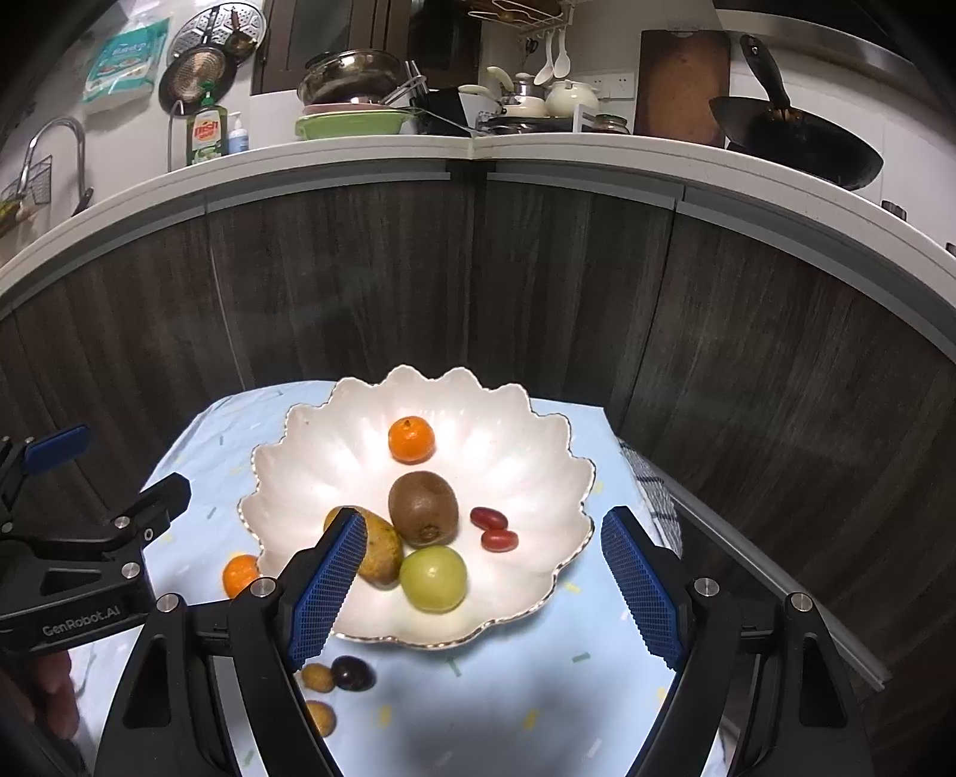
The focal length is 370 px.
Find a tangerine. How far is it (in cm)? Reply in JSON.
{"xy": [411, 440], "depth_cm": 34.6}
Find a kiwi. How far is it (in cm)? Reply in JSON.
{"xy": [423, 508], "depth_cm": 26.3}
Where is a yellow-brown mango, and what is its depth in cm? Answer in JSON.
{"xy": [383, 553], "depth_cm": 24.5}
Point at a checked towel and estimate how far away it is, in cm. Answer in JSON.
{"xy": [658, 496], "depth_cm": 34.0}
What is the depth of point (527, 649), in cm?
22.0
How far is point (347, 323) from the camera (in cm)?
57.3
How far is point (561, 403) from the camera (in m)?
0.46
